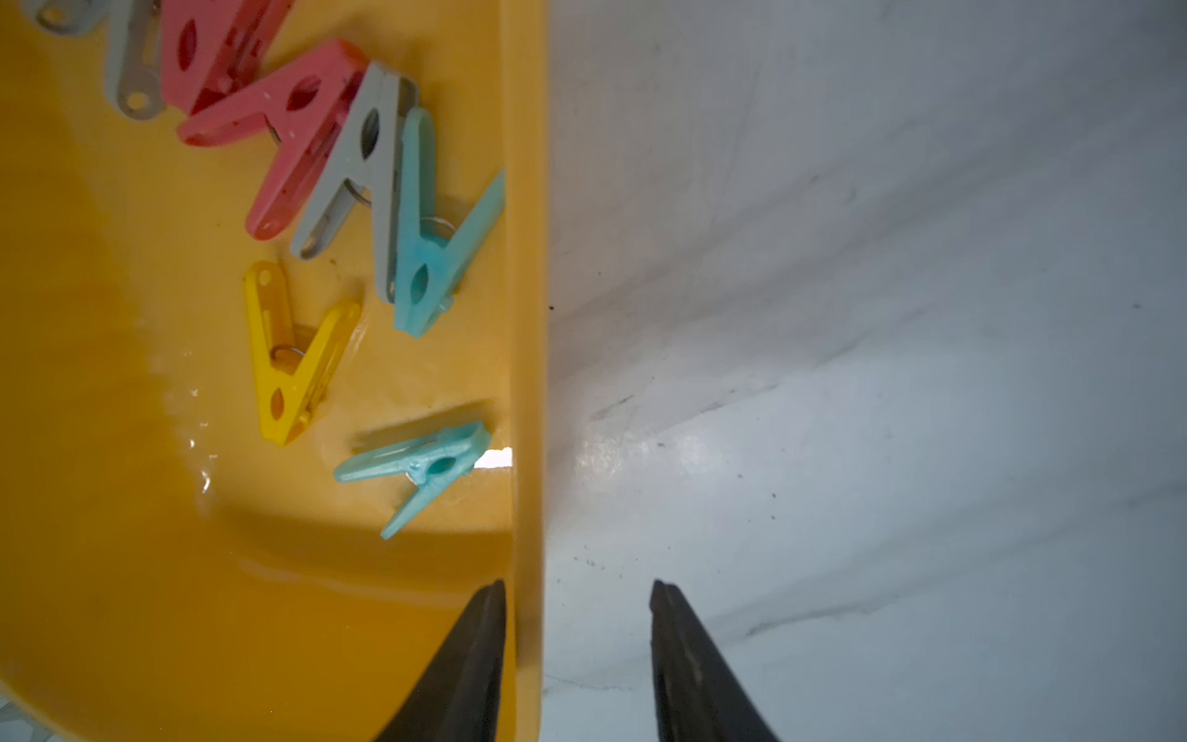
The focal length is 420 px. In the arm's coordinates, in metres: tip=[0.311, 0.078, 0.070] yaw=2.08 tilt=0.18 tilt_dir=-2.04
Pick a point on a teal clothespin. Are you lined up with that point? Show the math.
Teal clothespin: pixel (439, 457)
Going straight down, the gripper lands at: (598, 471)
Gap right in the picture ~ -0.051 m
Gap up in the picture ~ 0.010 m
Picture right, in the arm's axes = (cos(yaw), sin(yaw)) = (cos(2.08), sin(2.08)) = (-0.487, 0.873)
Picture up, in the arm's axes = (-sin(yaw), cos(yaw)) = (-0.873, -0.487)
Move = gap right * picture right + gap up * picture up = -0.051 * (-0.487, 0.873) + 0.010 * (-0.873, -0.487) = (0.016, -0.049) m
New position = tip + move = (0.311, 0.078) + (0.016, -0.049) = (0.327, 0.029) m
Distance to move = sqrt(0.016**2 + (-0.049)**2) = 0.052 m
Lined up (within 0.02 m)? 0.052 >= 0.02, so no
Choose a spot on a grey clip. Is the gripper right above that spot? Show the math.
Grey clip: pixel (365, 156)
Going straight down, the gripper lands at: (598, 471)
Gap right in the picture ~ -0.060 m
Gap up in the picture ~ 0.093 m
Picture right, in the arm's axes = (cos(yaw), sin(yaw)) = (cos(2.08), sin(2.08)) = (-0.487, 0.873)
Picture up, in the arm's axes = (-sin(yaw), cos(yaw)) = (-0.873, -0.487)
Move = gap right * picture right + gap up * picture up = -0.060 * (-0.487, 0.873) + 0.093 * (-0.873, -0.487) = (-0.052, -0.098) m
New position = tip + move = (0.311, 0.078) + (-0.052, -0.098) = (0.259, -0.020) m
Distance to move = sqrt((-0.052)**2 + (-0.098)**2) = 0.111 m
Lined up (within 0.02 m)? 0.111 >= 0.02, so no
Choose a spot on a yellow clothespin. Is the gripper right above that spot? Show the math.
Yellow clothespin: pixel (294, 372)
Going straight down, the gripper lands at: (598, 471)
Gap right in the picture ~ -0.095 m
Gap up in the picture ~ 0.036 m
Picture right, in the arm's axes = (cos(yaw), sin(yaw)) = (cos(2.08), sin(2.08)) = (-0.487, 0.873)
Picture up, in the arm's axes = (-sin(yaw), cos(yaw)) = (-0.873, -0.487)
Move = gap right * picture right + gap up * picture up = -0.095 * (-0.487, 0.873) + 0.036 * (-0.873, -0.487) = (0.015, -0.100) m
New position = tip + move = (0.311, 0.078) + (0.015, -0.100) = (0.326, -0.022) m
Distance to move = sqrt(0.015**2 + (-0.100)**2) = 0.101 m
Lined up (within 0.02 m)? 0.101 >= 0.02, so no
